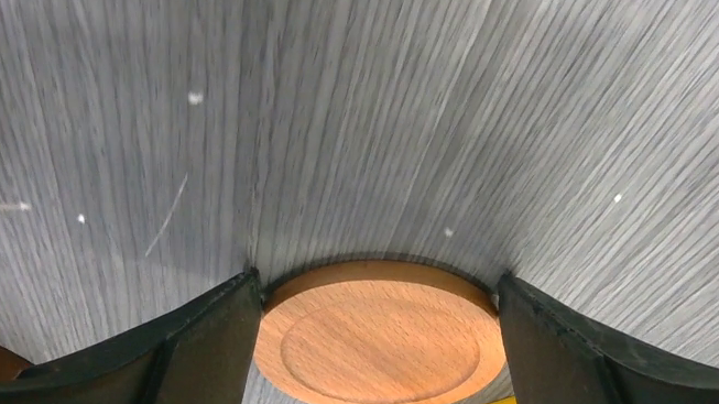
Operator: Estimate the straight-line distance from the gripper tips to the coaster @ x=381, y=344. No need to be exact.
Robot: 3 centimetres
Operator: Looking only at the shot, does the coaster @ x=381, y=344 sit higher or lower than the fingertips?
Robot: lower
